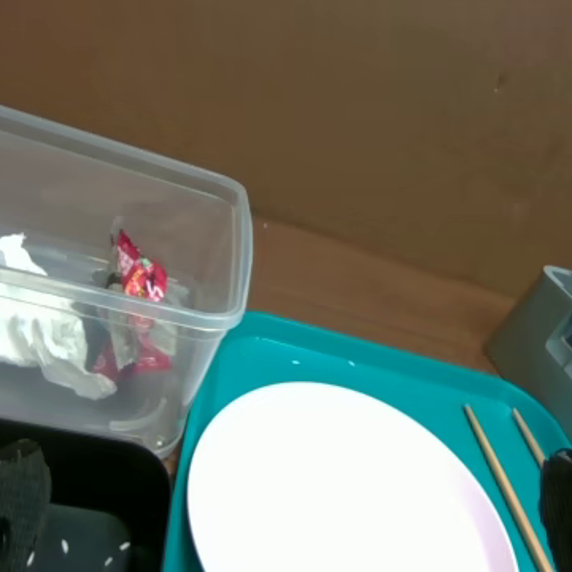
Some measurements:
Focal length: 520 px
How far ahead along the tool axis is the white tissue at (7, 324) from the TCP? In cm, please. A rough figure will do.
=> 17 centimeters
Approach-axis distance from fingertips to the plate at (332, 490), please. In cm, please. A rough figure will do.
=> 15 centimeters
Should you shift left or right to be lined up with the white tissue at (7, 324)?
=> left
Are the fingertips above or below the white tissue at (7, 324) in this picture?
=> below
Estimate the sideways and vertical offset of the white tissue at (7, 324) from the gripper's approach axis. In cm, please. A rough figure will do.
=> 16 centimeters left; 7 centimeters down
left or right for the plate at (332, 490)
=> right
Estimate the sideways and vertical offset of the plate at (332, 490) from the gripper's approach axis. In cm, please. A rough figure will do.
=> 2 centimeters right; 17 centimeters down
